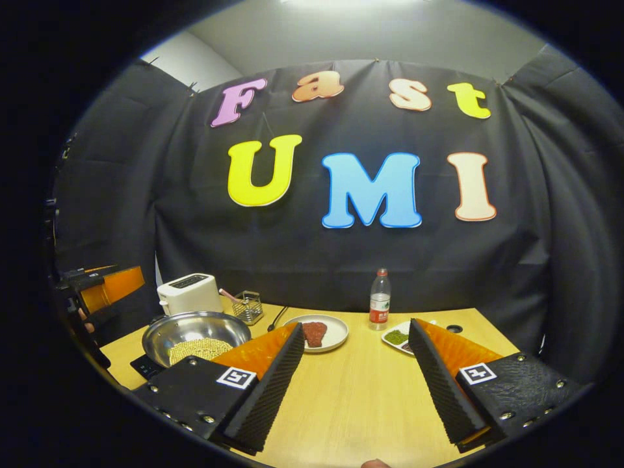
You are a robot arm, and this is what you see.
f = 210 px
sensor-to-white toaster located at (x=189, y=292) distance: 52.8 centimeters
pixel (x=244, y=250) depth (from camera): 78.5 centimeters
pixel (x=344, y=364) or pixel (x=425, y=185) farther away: Pixel (x=425, y=185)
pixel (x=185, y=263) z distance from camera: 78.8 centimeters
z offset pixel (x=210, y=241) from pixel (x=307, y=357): 33.9 centimeters
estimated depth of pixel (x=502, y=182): 50.4 centimeters
